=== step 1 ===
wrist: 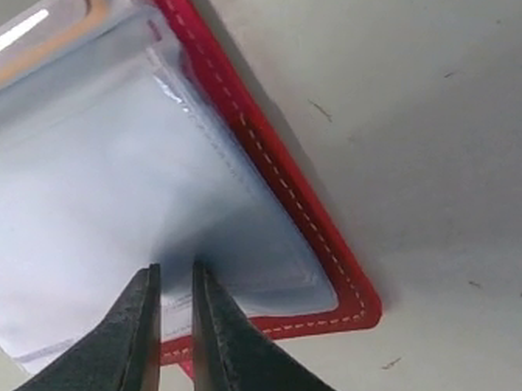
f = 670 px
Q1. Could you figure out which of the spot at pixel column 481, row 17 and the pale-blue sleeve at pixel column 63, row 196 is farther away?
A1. The pale-blue sleeve at pixel column 63, row 196

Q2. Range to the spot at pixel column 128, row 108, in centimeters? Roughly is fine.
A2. About 12 cm

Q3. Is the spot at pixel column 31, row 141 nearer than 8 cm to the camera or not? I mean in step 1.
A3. No

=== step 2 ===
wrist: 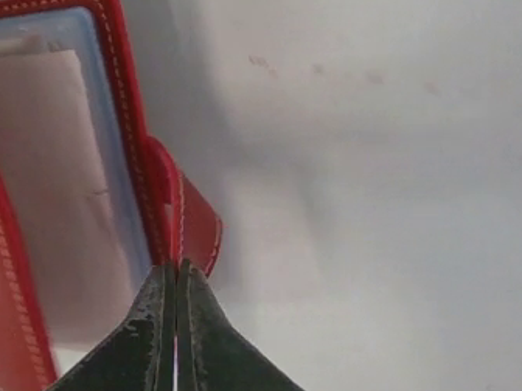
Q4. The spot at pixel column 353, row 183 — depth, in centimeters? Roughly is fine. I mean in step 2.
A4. About 20 cm

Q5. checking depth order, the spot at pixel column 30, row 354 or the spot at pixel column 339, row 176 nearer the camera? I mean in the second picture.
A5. The spot at pixel column 30, row 354

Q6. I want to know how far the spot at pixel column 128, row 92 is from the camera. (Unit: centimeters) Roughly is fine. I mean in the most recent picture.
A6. About 16 cm

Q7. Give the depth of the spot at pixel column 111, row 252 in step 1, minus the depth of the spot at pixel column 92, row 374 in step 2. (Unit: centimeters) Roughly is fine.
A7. 6 cm

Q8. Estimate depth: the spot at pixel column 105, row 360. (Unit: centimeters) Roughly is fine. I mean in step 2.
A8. About 9 cm

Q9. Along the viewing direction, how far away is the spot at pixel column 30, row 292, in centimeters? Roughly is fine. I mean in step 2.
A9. About 15 cm

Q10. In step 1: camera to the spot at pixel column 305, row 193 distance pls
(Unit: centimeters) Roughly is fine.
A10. About 13 cm

